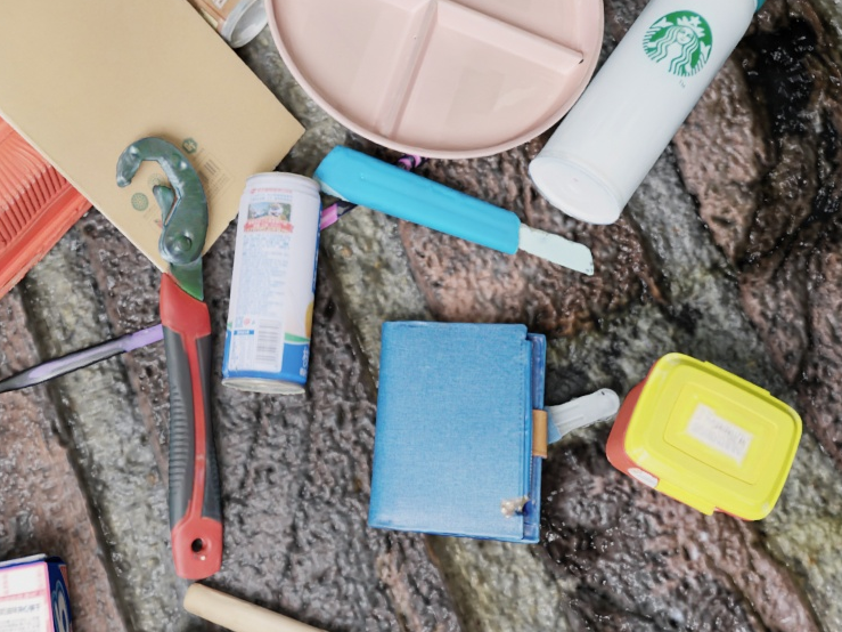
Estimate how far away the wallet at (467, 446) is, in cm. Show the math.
Edges: (456, 323), (457, 537)
Real span ≈ 13.3 cm
Apparent span = √((457 − 456)² + (537 − 323)²) = 214 px
Focal length ≈ 1050 px
Depth = focal length × real span / apparent span = 1050 × 13.3 / 214 = 65.3 cm
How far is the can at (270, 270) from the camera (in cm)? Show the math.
Edges: (285, 172), (263, 393)
Real span ≈ 14.1 cm
Apparent span = √((285 − 263)² + (393 − 172)²) = 222 px
Depth = focal length × real span / apparent span = 1050 × 14.1 / 222 = 66.7 cm
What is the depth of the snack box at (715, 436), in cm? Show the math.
Edges: (623, 402), (787, 479)
Real span ≈ 10.9 cm
Apparent span = √((787 − 623)² + (479 − 402)²) = 181 px
Depth = focal length × real span / apparent span = 1050 × 10.9 / 181 = 63.2 cm
